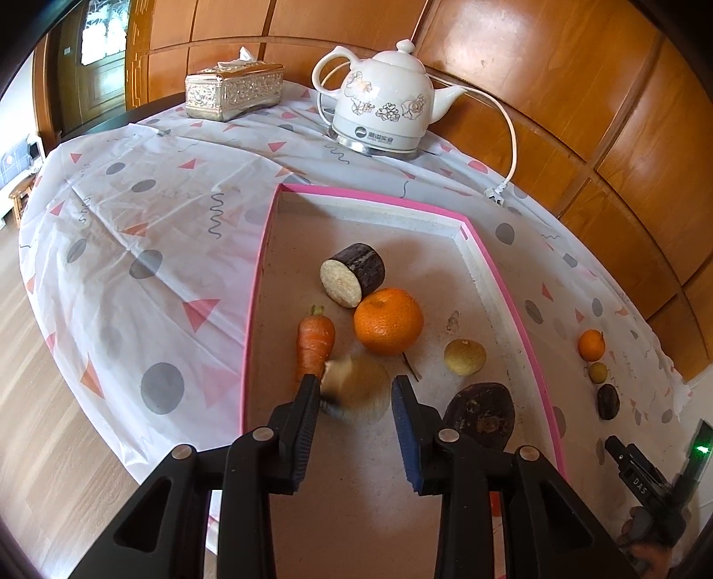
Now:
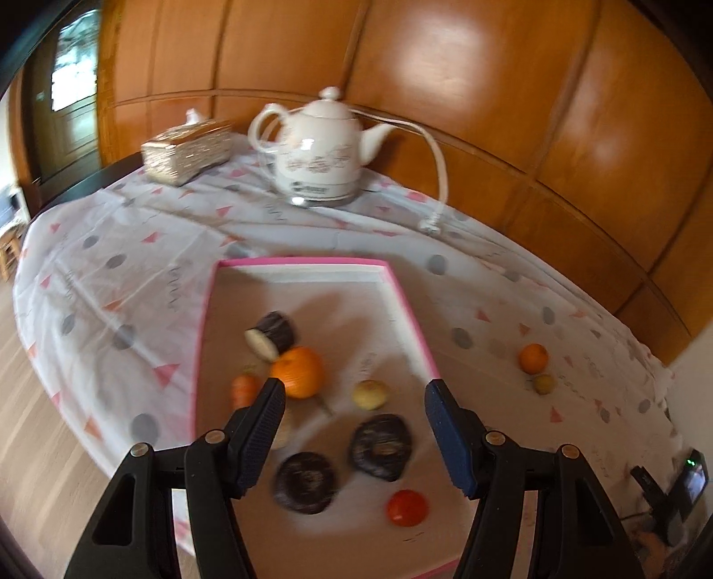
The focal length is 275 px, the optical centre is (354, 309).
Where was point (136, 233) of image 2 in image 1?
[171, 159]
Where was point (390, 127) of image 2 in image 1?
[460, 91]
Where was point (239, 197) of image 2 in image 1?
[294, 135]
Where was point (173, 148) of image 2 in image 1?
[219, 81]
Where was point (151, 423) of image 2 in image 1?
[173, 377]
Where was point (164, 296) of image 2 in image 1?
[203, 221]
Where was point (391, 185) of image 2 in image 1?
[452, 151]
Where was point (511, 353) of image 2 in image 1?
[570, 336]
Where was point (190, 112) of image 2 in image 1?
[241, 50]
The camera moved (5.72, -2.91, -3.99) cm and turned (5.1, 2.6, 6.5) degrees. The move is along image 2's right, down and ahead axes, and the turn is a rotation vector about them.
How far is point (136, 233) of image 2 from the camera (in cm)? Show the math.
In image 1: (171, 159)
Lens distortion: too large to triangulate
Depth ≈ 30.0 cm
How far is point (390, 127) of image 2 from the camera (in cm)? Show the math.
In image 1: (460, 91)
Lens distortion: too large to triangulate
Depth ≈ 36.8 cm
